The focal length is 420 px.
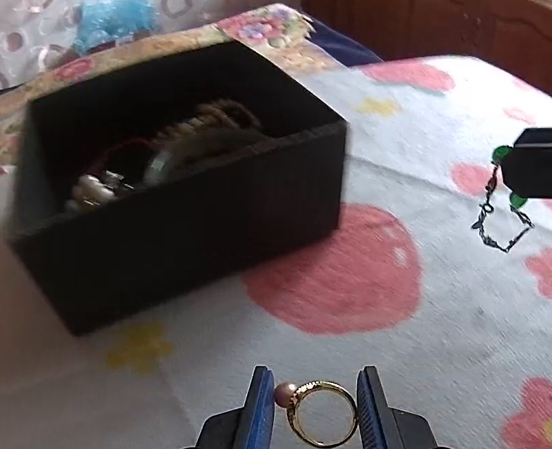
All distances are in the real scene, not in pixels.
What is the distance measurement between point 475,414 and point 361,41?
1947 millimetres

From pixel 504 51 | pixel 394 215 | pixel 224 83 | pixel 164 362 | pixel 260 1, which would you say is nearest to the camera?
pixel 164 362

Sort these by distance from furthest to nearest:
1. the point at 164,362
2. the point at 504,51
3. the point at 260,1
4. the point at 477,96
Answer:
1. the point at 260,1
2. the point at 504,51
3. the point at 477,96
4. the point at 164,362

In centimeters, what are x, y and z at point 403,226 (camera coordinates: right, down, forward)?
(6.0, 0.1, 19.4)

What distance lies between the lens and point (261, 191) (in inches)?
6.07

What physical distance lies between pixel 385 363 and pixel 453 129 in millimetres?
186

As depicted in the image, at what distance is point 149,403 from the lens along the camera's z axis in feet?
0.442

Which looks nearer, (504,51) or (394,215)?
(394,215)

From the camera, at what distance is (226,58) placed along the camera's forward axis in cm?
23.5

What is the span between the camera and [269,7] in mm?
1297

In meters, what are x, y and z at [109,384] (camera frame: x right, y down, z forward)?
(-0.063, 0.057, 0.140)

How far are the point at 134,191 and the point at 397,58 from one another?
1.748 metres

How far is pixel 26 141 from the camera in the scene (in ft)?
0.569

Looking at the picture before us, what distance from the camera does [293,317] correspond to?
0.524 ft

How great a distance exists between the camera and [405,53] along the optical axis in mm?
1590

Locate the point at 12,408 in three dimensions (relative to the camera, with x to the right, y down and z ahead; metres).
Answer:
(-0.106, 0.067, 0.132)

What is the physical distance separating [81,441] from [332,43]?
1217 millimetres

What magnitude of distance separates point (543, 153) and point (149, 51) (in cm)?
125.8

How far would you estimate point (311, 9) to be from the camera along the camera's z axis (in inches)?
80.58

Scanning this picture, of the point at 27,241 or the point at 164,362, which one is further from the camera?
the point at 164,362

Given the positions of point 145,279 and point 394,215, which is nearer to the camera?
point 145,279

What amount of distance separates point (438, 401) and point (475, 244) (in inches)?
3.34

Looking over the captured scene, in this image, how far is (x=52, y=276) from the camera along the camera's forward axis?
0.434 ft
